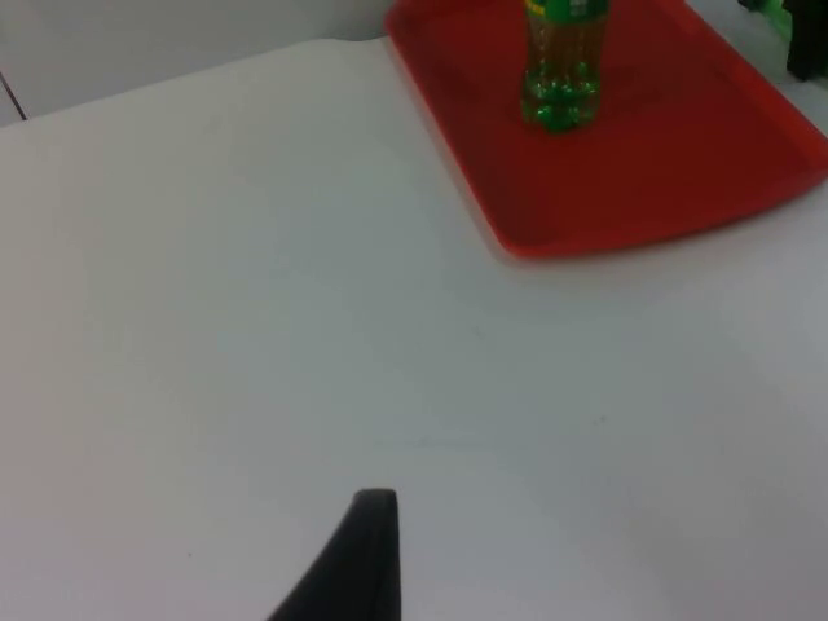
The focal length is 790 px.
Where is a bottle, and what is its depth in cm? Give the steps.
Pixel: (562, 80)
Endpoints: (526, 64), (597, 66)
Apparent size = sqrt((597 - 526)^2 + (66 - 64)^2) = 71 px
Actual size: about 5.2 cm
Depth = focal length * actual size / apparent size = 790 * 5.2 / 71 = 57.9 cm
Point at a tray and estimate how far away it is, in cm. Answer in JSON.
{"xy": [694, 148], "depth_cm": 60.2}
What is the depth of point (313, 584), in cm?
8.7
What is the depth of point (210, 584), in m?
0.413
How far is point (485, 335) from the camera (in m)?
0.504
